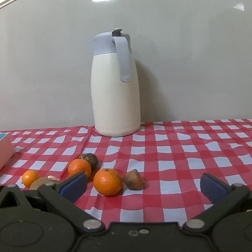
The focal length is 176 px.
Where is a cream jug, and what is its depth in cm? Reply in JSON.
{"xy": [115, 96], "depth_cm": 40.6}
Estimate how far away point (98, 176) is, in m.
0.239
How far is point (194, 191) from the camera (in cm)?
24.2
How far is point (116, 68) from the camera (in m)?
0.382
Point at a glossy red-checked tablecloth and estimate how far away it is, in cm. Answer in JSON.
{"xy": [219, 152], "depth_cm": 34.7}
